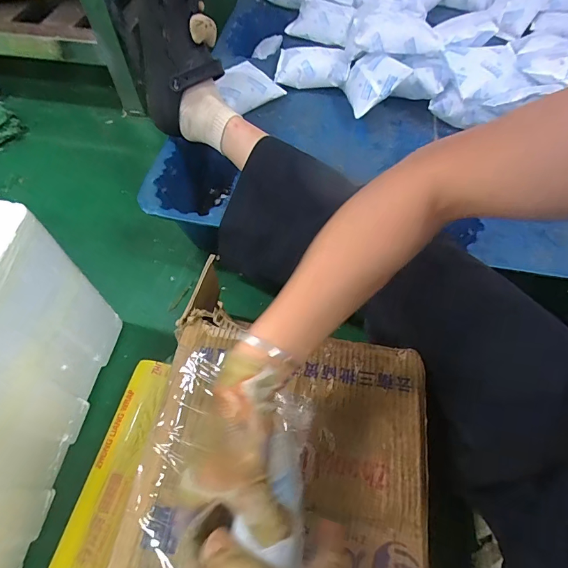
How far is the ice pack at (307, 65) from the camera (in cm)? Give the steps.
Opposite edges: (276, 67), (350, 67)
True span ≈ 15.3 cm
Span in the image = 350 - 276 = 74 px
Focal length ≈ 370 px
Depth = focal length * true span / span in the image = 370 * 15.3 / 74 = 76.5 cm
